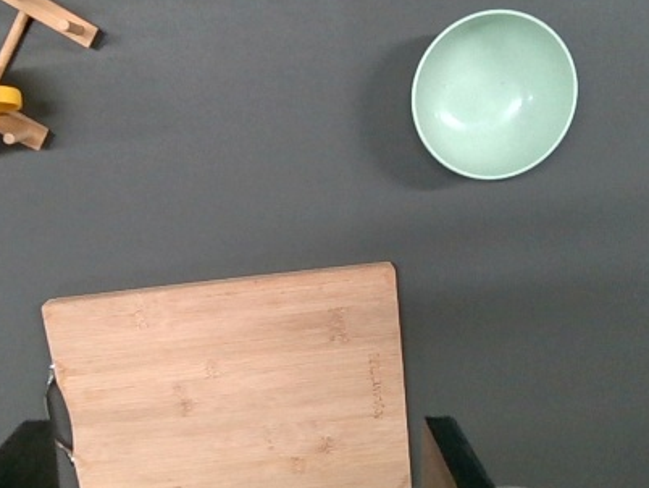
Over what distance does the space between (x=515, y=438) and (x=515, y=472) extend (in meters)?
0.039

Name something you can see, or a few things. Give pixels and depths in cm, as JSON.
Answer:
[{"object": "cutting board", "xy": [226, 390], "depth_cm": 60.0}, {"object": "green bowl", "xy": [496, 94], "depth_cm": 55.2}]

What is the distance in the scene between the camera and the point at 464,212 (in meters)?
0.588

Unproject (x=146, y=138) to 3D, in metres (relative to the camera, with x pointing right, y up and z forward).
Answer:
(-0.160, 0.095, 0.549)

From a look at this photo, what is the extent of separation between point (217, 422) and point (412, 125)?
0.337m

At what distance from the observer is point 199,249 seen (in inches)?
22.74

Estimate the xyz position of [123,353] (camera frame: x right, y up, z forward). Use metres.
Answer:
(-0.190, -0.103, 0.583)

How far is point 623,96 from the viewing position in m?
0.572

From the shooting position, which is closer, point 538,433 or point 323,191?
point 323,191

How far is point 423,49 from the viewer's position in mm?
549

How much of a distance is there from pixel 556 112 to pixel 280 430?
38.5cm

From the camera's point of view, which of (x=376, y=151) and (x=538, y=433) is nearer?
(x=376, y=151)

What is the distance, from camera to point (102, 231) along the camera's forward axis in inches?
22.32

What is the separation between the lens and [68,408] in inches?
23.36

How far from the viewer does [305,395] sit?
60.7 centimetres

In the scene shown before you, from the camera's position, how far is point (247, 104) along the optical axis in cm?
54.8

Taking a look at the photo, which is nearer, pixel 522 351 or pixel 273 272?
pixel 273 272

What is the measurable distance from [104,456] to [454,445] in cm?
55.8
